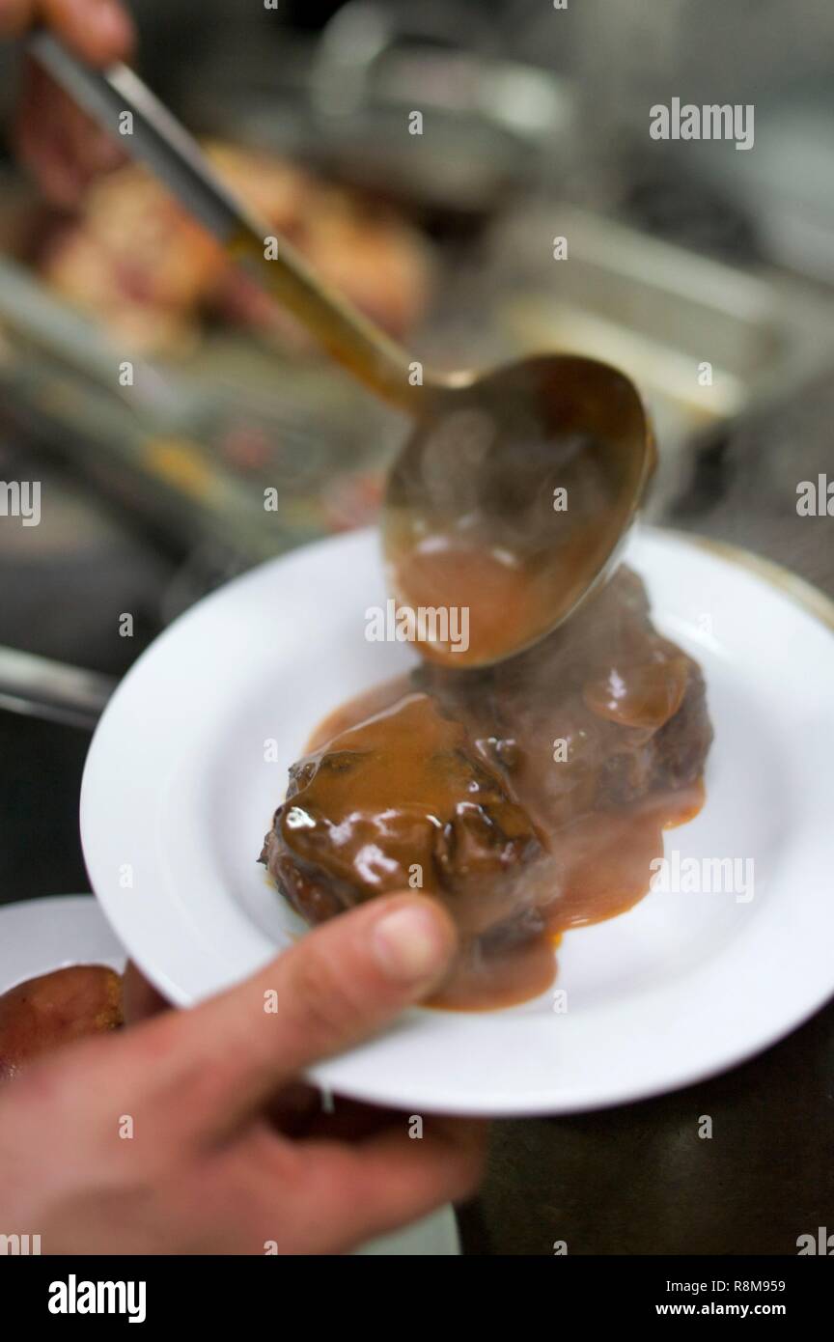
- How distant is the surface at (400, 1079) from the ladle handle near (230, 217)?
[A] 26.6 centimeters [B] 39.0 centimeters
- [A]
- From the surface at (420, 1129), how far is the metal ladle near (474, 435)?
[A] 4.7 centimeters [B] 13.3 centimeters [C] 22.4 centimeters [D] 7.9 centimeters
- [C]
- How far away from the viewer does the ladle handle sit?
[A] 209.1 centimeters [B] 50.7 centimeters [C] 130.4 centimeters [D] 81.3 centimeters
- [B]
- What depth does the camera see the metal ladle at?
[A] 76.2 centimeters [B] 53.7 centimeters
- [B]
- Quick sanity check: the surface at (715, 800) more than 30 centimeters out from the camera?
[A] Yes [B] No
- [A]
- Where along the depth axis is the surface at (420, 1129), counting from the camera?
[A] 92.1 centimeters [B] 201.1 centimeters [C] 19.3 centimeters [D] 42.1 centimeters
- [D]
